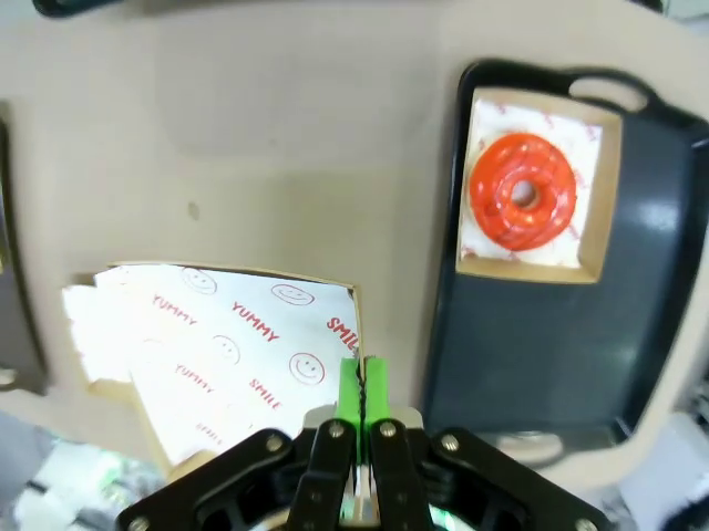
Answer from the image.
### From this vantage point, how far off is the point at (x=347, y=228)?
Looks like 34.7 cm.

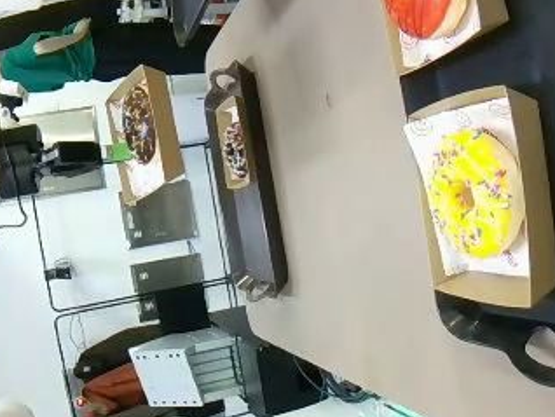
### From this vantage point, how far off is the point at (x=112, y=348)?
Looks like 402.7 cm.

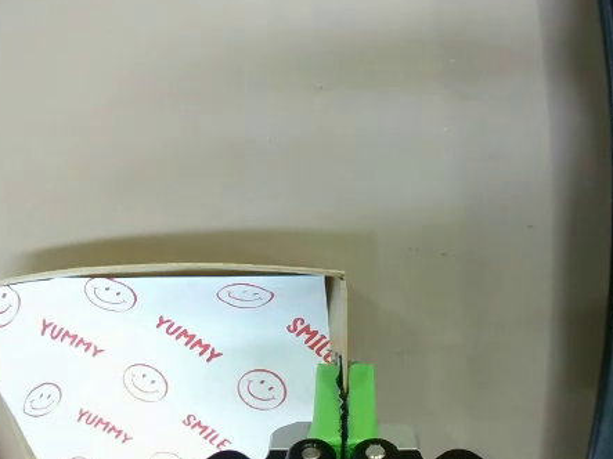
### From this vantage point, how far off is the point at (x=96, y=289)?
Looks like 15.6 cm.

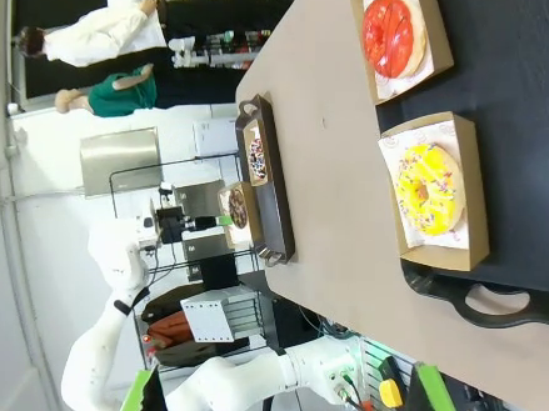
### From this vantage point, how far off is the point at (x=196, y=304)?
Looks like 218.5 cm.

